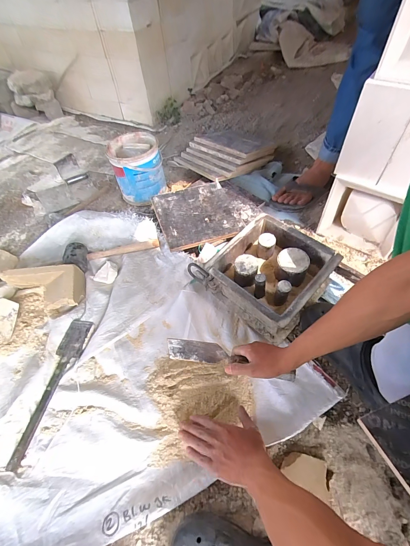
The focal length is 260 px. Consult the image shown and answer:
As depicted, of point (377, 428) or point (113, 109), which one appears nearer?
point (377, 428)

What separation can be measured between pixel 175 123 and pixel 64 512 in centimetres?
146.9

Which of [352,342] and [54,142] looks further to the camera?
[54,142]

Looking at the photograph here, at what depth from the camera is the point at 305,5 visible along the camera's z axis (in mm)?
2008

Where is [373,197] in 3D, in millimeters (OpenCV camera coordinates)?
(422, -189, 662)

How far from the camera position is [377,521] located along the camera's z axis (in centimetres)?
44.3

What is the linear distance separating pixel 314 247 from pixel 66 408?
680mm

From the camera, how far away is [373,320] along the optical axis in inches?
14.95

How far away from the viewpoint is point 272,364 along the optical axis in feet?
1.603

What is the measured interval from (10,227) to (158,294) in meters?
0.619

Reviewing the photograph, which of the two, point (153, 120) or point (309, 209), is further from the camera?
point (153, 120)

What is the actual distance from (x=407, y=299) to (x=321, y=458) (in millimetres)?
349

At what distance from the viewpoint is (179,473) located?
0.494 meters

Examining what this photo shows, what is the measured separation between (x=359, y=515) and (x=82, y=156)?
4.725 feet

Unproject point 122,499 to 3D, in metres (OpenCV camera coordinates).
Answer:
(-0.148, 0.405, 0.472)

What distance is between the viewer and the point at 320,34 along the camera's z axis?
2114 millimetres

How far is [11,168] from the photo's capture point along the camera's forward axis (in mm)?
1126

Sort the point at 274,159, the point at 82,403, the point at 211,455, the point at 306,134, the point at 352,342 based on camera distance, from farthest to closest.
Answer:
the point at 306,134 > the point at 274,159 > the point at 82,403 > the point at 211,455 > the point at 352,342

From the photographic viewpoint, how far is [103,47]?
1.062m

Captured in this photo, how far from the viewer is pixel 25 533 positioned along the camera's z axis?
1.482 feet

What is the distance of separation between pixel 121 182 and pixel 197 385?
70.3cm

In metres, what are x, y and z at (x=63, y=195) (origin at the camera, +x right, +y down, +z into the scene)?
(-0.533, -0.292, 0.992)

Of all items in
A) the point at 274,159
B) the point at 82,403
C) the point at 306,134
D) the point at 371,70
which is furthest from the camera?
the point at 306,134
